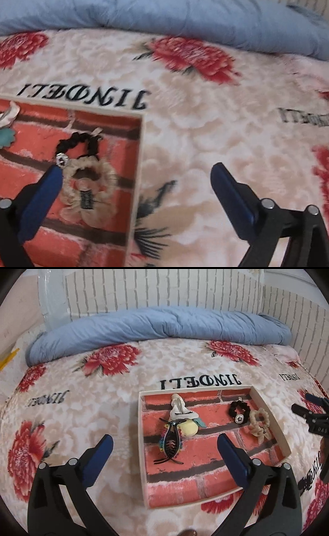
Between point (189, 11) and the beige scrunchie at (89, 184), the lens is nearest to the beige scrunchie at (89, 184).
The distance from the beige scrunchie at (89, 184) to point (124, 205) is 2.0 inches.
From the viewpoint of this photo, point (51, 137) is 10.0 inches away.
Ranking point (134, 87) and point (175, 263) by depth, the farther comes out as point (134, 87).
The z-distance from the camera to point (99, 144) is 10.5 inches.
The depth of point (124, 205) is 8.6 inches.
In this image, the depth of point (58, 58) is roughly 15.7 inches.
